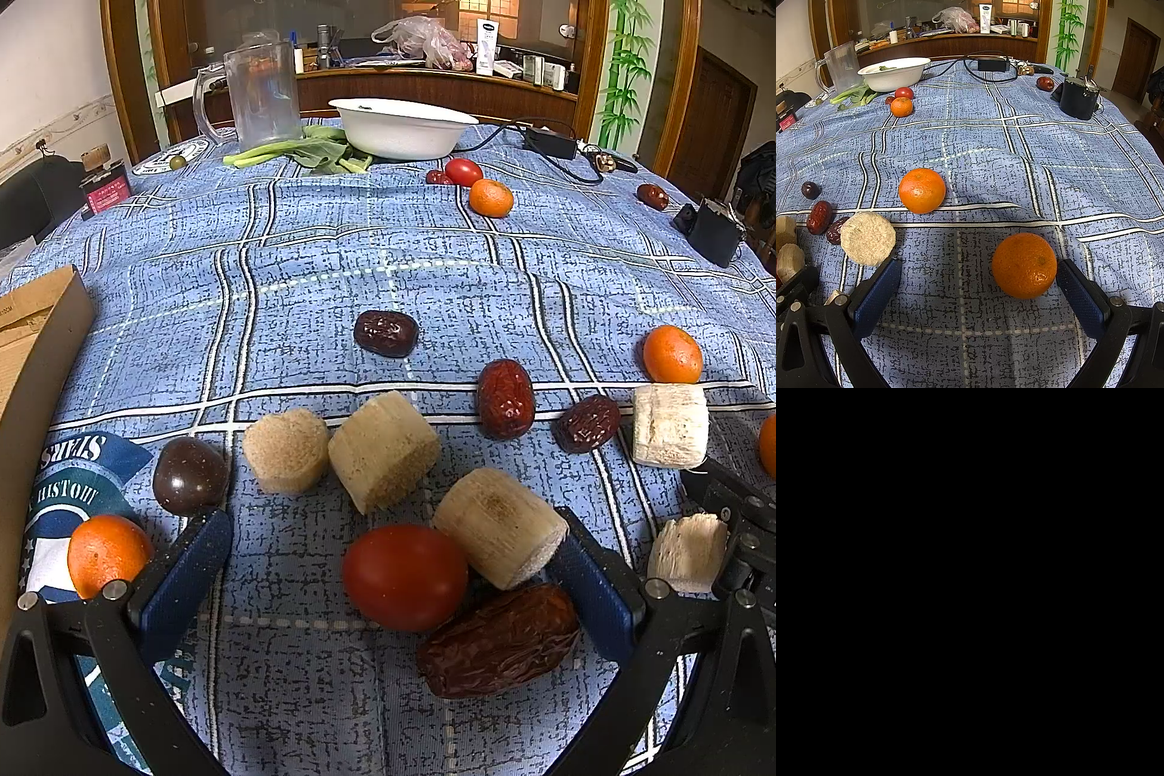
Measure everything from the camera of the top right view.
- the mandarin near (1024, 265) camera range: 8.4 centimetres.
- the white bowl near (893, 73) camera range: 27.0 centimetres.
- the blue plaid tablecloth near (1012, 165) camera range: 15.1 centimetres.
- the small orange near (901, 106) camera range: 22.7 centimetres.
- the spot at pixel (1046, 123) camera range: 21.4 centimetres.
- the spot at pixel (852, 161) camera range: 16.1 centimetres.
